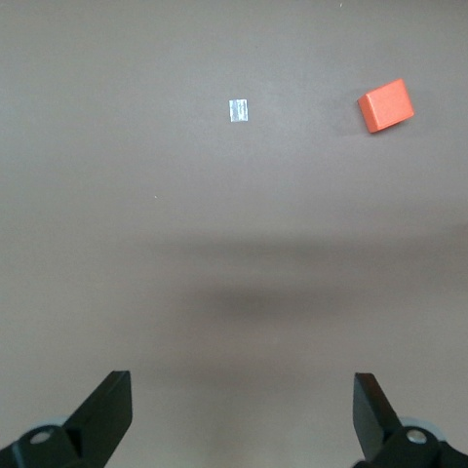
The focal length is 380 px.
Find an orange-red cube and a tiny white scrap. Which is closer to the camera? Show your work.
Orange-red cube: at (386, 104), depth ≈ 47.4 cm
Tiny white scrap: at (239, 112), depth ≈ 53.2 cm
Comparison: 47.4 < 53.2
Closer: orange-red cube
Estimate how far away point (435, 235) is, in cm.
55.6
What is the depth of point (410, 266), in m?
0.57
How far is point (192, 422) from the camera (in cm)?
63.0
